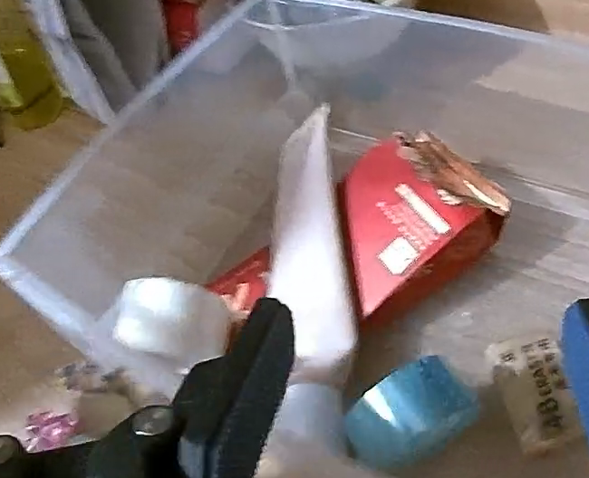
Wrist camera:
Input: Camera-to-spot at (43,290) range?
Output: About 15.5 centimeters.
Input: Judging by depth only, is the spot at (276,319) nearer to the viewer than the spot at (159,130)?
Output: Yes.
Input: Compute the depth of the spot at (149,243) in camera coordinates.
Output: About 21.5 centimeters from the camera.
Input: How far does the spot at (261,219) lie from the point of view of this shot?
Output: Roughly 25.3 centimeters.
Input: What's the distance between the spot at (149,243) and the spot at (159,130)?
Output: About 4.3 centimeters apart.
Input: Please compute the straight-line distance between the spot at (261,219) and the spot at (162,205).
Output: I get 5.2 centimeters.
